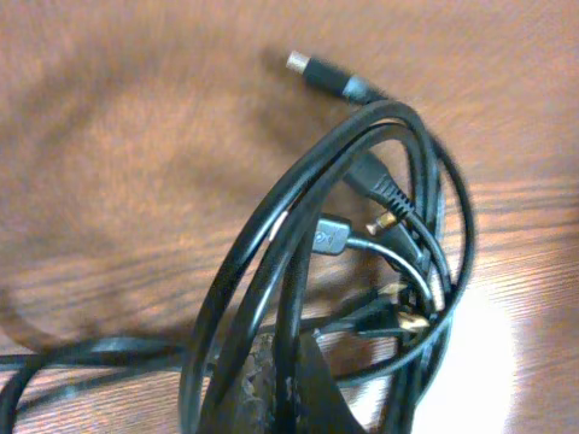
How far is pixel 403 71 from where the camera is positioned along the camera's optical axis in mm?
210

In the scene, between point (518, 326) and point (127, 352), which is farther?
point (518, 326)

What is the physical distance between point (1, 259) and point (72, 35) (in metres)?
0.097

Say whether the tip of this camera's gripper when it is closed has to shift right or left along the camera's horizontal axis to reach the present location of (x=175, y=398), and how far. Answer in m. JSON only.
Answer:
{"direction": "left", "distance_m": 0.048}

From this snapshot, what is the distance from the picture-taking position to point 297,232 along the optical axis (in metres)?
0.102

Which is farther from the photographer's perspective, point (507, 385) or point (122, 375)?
point (507, 385)

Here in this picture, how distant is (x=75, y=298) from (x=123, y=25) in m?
0.119

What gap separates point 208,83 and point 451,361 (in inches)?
7.29

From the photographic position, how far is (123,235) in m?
0.165

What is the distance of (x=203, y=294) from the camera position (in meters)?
0.172

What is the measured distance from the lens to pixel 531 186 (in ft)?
0.747

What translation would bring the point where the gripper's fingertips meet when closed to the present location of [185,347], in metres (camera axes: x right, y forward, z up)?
(-0.044, 0.072, -0.022)

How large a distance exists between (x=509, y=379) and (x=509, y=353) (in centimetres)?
1.4

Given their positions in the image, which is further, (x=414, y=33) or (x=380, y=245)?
(x=414, y=33)

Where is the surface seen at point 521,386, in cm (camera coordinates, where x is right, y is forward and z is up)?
(12.9, 21.5, -9.4)

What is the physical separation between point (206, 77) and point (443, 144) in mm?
129

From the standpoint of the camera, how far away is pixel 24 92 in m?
0.159

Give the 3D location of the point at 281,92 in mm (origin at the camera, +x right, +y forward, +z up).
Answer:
(-4, 190, 60)

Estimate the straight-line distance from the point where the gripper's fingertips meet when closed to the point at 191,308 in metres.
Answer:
0.086

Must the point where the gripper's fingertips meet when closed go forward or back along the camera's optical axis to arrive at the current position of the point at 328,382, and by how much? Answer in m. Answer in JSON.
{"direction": "back", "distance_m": 0.025}

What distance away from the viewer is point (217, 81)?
18.1cm

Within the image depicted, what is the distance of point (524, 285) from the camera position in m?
0.220

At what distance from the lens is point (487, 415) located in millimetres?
207

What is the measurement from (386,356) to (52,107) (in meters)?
0.188

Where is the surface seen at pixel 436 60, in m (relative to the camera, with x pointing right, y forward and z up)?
(0.081, 0.216, 0.087)
